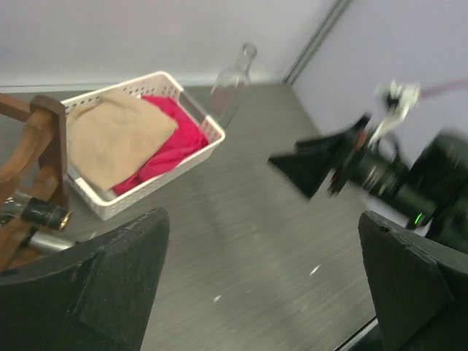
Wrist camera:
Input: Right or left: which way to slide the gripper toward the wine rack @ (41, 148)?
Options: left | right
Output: left
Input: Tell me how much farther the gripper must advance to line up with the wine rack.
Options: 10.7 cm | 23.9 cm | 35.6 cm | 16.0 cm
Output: 16.0 cm
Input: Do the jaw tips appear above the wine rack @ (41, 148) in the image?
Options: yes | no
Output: no
